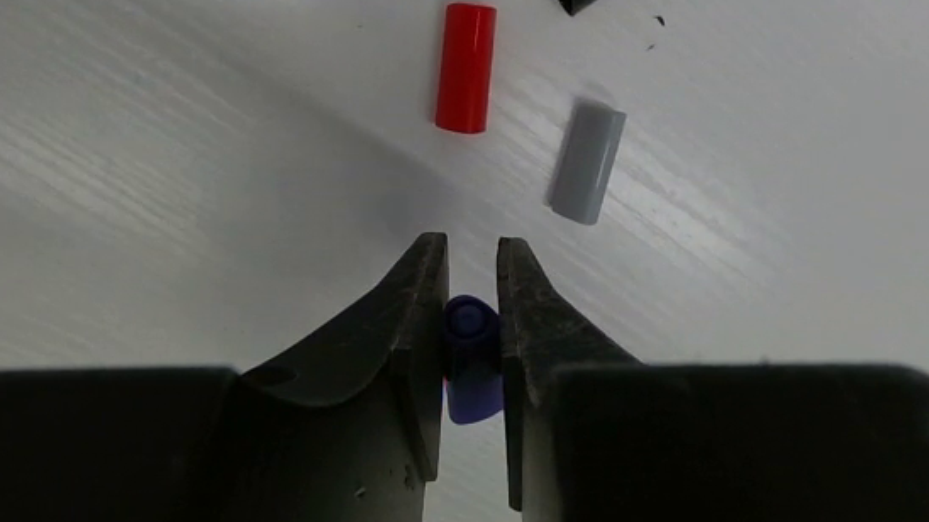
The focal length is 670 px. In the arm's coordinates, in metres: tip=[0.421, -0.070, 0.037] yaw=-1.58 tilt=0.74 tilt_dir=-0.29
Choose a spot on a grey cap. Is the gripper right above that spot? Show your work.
Grey cap: pixel (594, 133)
Spot straight below the gripper: (455, 223)
Error right in the picture ≈ 0.036 m
Error up in the picture ≈ 0.023 m
Picture right, in the arm's axes = (cos(yaw), sin(yaw)) = (cos(-1.58), sin(-1.58)) = (-0.009, -1.000)
Picture up, in the arm's axes = (-sin(yaw), cos(yaw)) = (1.000, -0.009)
Move = error right × picture right + error up × picture up = 0.036 × (-0.009, -1.000) + 0.023 × (1.000, -0.009) = (0.023, -0.036) m
Goal = tip + move = (0.421, -0.070) + (0.023, -0.036) = (0.444, -0.106) m
Distance to move = √(0.023² + (-0.036)²) = 0.043 m
Lined up (within 0.02 m)? 0.043 ≥ 0.02, so no
